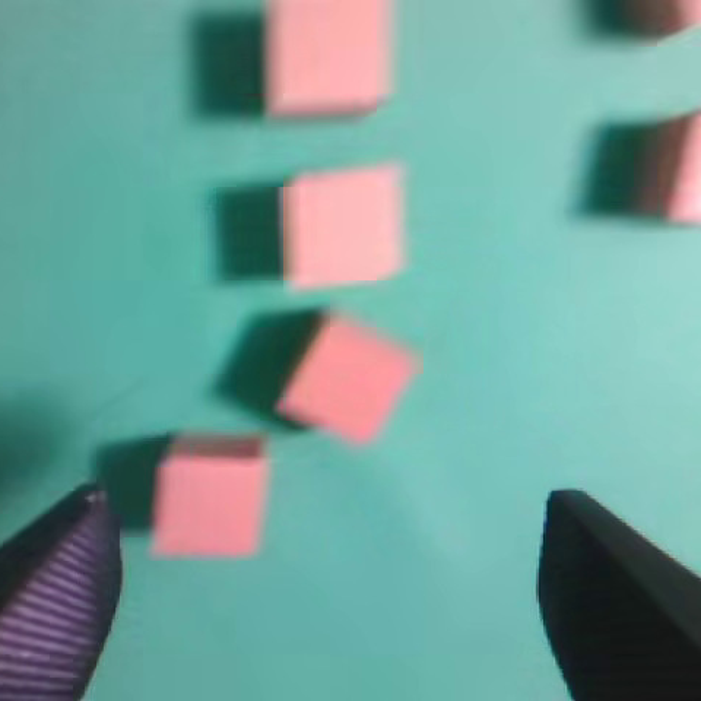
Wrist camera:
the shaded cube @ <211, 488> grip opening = 33 mm.
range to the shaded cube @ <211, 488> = 215 mm.
